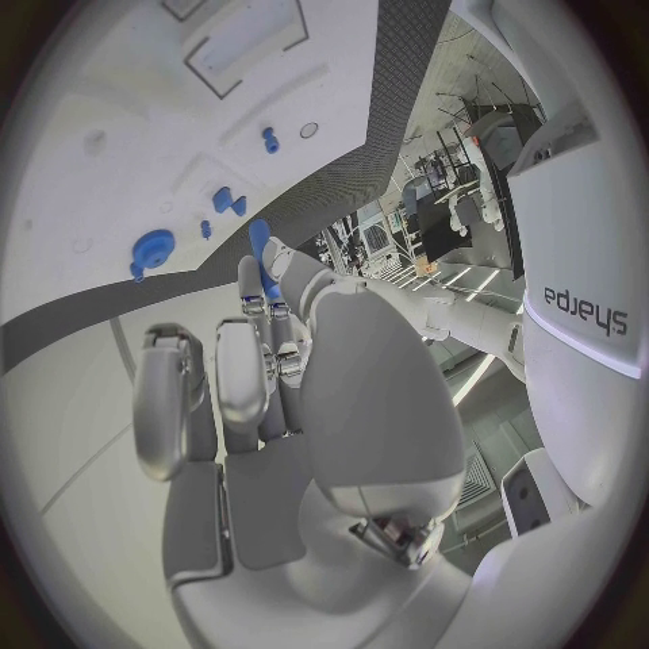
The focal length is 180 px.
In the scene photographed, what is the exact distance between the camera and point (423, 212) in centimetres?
213.7

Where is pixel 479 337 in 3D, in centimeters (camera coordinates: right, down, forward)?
(37.2, 2.5, 32.2)

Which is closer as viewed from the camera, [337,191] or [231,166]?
[231,166]

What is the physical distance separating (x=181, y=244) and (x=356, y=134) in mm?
295

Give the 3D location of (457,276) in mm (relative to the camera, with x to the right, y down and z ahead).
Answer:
(2859, -774, 3033)

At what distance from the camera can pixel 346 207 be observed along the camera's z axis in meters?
0.523

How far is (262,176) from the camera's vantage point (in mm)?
204

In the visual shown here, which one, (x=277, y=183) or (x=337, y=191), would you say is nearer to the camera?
(x=277, y=183)

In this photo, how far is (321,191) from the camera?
346 mm

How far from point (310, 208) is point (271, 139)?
290 millimetres

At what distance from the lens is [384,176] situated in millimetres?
405

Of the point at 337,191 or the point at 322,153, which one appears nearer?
the point at 322,153

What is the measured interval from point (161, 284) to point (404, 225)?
3455 millimetres

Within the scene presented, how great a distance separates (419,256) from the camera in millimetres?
3039

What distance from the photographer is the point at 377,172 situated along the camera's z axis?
36.5cm

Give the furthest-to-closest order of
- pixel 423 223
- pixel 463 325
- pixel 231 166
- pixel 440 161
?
pixel 423 223
pixel 440 161
pixel 463 325
pixel 231 166

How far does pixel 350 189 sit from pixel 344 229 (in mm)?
345

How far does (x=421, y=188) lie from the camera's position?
1.702 metres

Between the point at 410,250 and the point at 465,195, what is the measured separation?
1.474 m

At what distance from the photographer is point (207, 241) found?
0.275m

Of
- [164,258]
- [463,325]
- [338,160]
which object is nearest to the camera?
[164,258]

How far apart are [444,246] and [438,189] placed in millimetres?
833

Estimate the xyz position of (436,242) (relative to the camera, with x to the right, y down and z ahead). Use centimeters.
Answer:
(178.2, -98.0, 230.6)
